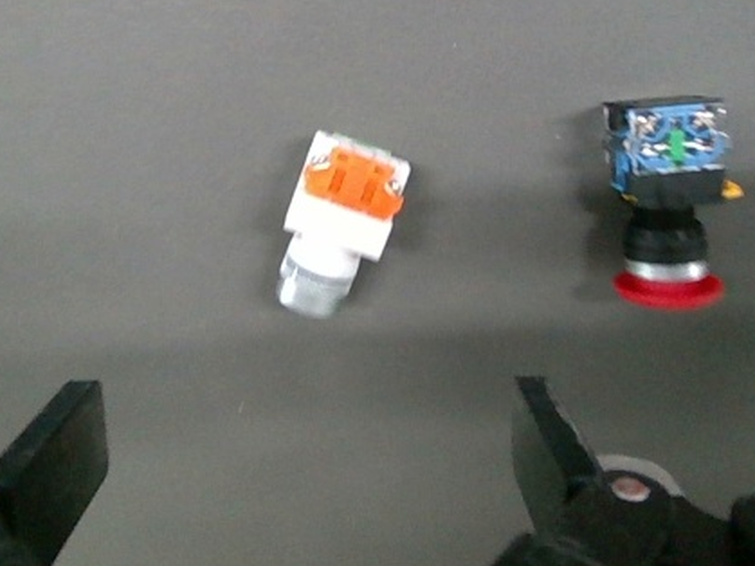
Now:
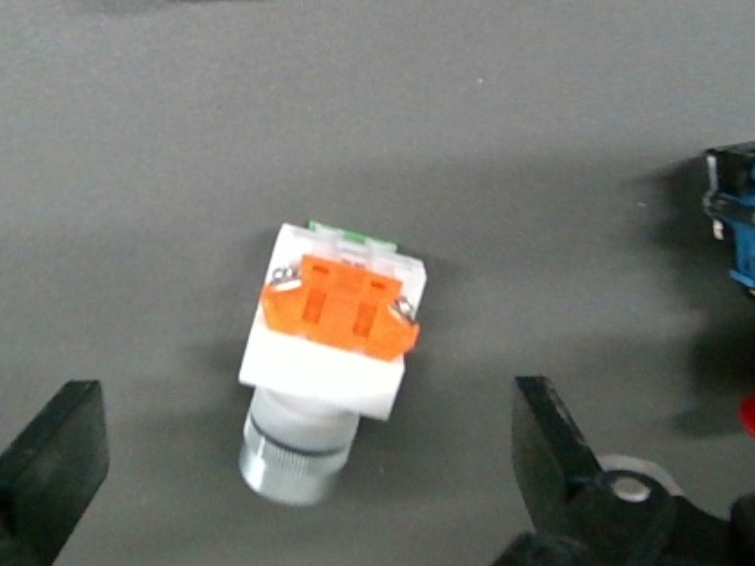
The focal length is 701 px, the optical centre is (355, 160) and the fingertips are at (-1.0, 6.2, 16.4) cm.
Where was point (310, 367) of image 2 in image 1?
[332, 221]
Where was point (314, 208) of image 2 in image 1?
[337, 124]
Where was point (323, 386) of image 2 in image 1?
[339, 234]
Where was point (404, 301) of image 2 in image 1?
[395, 182]
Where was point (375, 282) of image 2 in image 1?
[378, 167]
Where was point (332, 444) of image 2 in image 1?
[341, 276]
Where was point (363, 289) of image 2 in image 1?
[369, 172]
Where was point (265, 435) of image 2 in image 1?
[298, 266]
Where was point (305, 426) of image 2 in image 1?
[325, 261]
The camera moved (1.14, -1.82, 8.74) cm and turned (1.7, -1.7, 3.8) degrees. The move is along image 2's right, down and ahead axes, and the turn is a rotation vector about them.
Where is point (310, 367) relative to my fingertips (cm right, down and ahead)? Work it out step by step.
Match in image 1: (332, 221)
Lens distortion: small
With the camera's turn undone = (332, 221) rotated by (-1.7, 1.7, -3.8) degrees = (358, 243)
Parallax in y = 243 - 367 = -124 px
Pixels from centre = 243 - 160 = 83 px
Depth = (focal length * move down - pixels from centre * move ahead) / parallax = (701 * (-1.82) - 83 * 8.74) / (-124) = (-1275.82 - 725.42) / (-124) = -2001.24 / (-124) = 16.1 cm
Right of the camera = (x - centre x) * depth / focal length = (310 - 355) * 16.1 / 701 = -1.0 cm
Down from the camera = (y - centre y) * depth / focal length = (367 - 160) * 16.1 / 701 = 4.8 cm
From the fingertips = (right, down, depth) - fingertips = (-1.0, 4.8, 16.1) - (-1.0, 6.2, 16.4) = (0.0, -1.4, -0.3) cm
Would closing now pinch that exact spot? maybe
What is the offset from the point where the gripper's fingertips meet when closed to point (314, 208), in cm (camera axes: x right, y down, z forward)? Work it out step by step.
Match in image 1: (337, 124)
Lens distortion: small
With the camera's turn undone = (337, 124) rotated by (-1.7, 1.7, -3.8) degrees = (356, 145)
Parallax in y = 145 - 208 = -63 px
Pixels from centre = 145 - 160 = -15 px
Depth = (focal length * move down - pixels from centre * move ahead) / parallax = (701 * (-1.82) - (-15) * 8.74) / (-63) = (-1275.82 - (-131.1)) / (-63) = -1144.72 / (-63) = 18.2 cm
Right of the camera = (x - centre x) * depth / focal length = (314 - 355) * 18.2 / 701 = -1.1 cm
Down from the camera = (y - centre y) * depth / focal length = (208 - 160) * 18.2 / 701 = 1.2 cm
From the fingertips = (right, down, depth) - fingertips = (-1.1, 1.2, 18.2) - (-1.0, 6.2, 16.4) = (-0.1, -5.0, 1.8) cm
Would closing now pinch that exact spot? no
